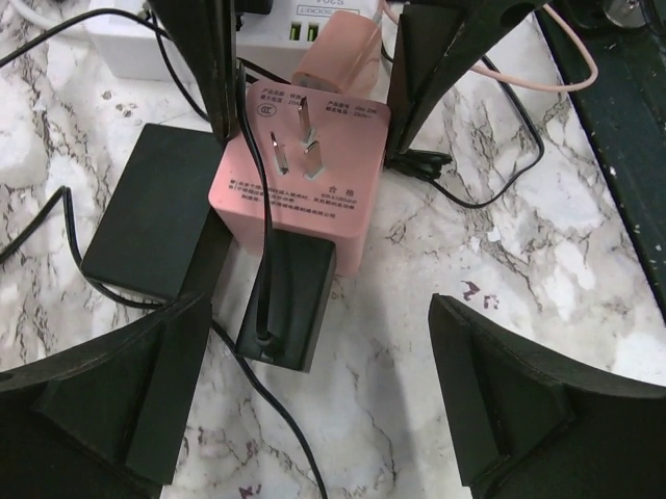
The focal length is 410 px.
<question>Treating the image as a 2D array with row 0 at the bottom, is the flat black power brick at [151, 212] in a lower-numbered row than the black plug at [289, 301]?</question>
<answer>no</answer>
<question>To nest the flat black power brick at [151, 212] onto the black plug at [289, 301], which horizontal direction must the flat black power brick at [151, 212] move as the camera sees it: left or right?</question>
<answer>right</answer>
<question>From the camera's angle, does the black plug at [289, 301] head right if it's pushed at the flat black power brick at [151, 212]?</question>
<answer>no</answer>
